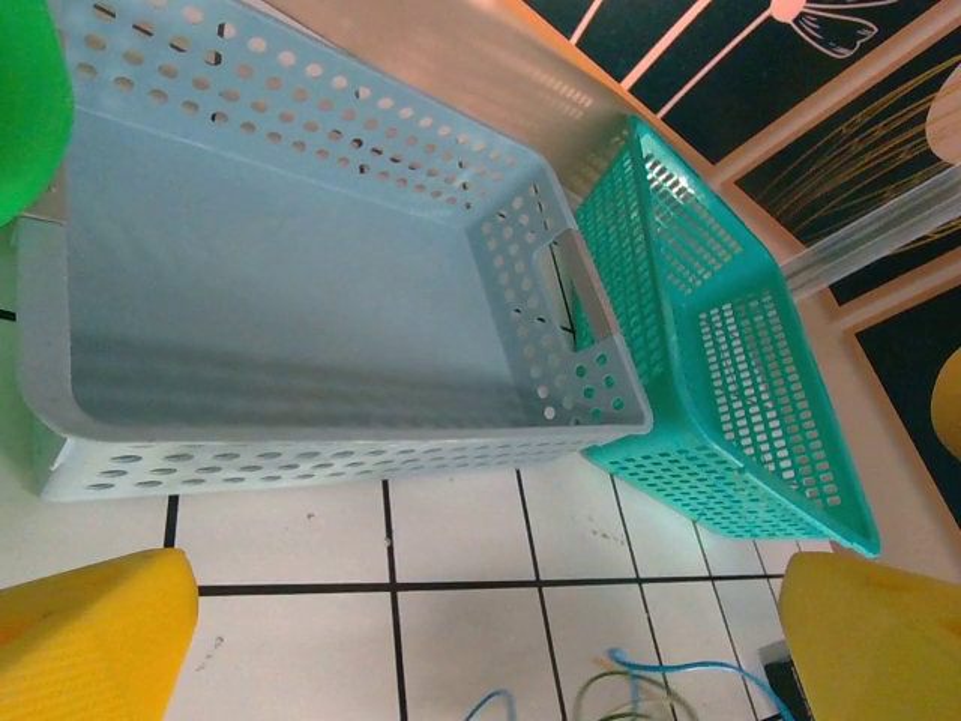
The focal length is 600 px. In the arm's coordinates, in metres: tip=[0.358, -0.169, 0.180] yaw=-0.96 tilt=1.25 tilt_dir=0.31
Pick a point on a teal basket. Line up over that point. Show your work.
Teal basket: pixel (748, 479)
Where the gripper would land: (139, 710)
Offset right in the image ≈ 0.262 m
Offset up in the image ≈ 0.134 m
Image right, in the arm's axes = (cos(yaw), sin(yaw)) = (cos(-0.96), sin(-0.96)) = (0.574, -0.819)
Image up, in the arm's axes = (-sin(yaw), cos(yaw)) = (0.819, 0.574)
Move = offset right × image right + offset up × image up = 0.262 × (0.574, -0.819) + 0.134 × (0.819, 0.574) = (0.260, -0.138) m
Goal = tip + move = (0.358, -0.169) + (0.260, -0.138) = (0.618, -0.307) m
Length of the move = √(0.260² + (-0.138)²) = 0.294 m
Lined up to begin with (within 0.02 m)? 0.294 ≥ 0.02, so no
